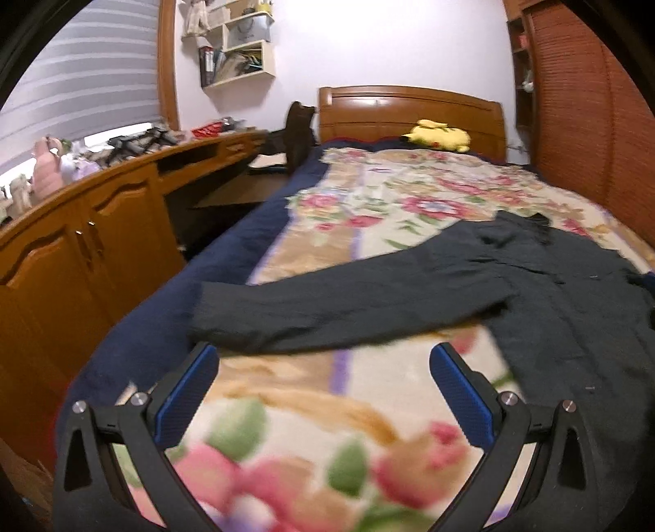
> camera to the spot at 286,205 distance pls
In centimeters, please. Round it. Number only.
66
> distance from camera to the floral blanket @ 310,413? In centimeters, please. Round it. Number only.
18
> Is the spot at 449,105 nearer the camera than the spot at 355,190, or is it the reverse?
spot at 355,190
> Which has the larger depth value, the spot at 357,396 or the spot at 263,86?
spot at 263,86
